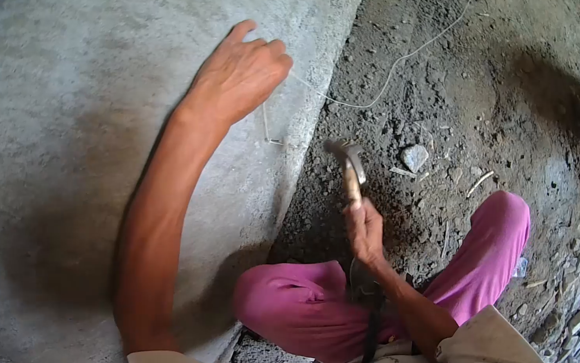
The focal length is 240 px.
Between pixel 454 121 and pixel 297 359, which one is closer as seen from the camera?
pixel 454 121

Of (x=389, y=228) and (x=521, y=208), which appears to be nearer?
(x=521, y=208)

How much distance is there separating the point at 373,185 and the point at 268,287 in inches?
17.29

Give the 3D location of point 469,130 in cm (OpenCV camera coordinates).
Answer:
(52.6, -15.0, 55.4)

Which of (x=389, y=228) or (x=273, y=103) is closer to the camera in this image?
(x=273, y=103)

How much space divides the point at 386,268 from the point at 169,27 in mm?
456

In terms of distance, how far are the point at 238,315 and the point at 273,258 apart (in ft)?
1.396

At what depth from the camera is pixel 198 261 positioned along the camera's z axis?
35.7 cm

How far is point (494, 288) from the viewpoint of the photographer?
0.972ft

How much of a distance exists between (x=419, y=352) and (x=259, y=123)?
50.1 centimetres

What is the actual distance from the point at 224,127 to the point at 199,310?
0.367m

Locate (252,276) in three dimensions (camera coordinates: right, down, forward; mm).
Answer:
(-63, 154, 367)

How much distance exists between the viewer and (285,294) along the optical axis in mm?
350

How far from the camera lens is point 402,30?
569 mm

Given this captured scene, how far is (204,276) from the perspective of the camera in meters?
0.384

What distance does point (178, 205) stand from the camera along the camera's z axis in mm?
197

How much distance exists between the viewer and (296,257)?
73.5cm

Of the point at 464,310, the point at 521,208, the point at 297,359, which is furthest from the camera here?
the point at 297,359

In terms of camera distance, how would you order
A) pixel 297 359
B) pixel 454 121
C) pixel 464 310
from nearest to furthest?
pixel 464 310 < pixel 454 121 < pixel 297 359

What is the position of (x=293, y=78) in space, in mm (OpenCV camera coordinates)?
(4, -187, 412)

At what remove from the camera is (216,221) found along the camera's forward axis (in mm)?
372

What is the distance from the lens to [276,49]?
0.231 metres

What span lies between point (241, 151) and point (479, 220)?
456mm
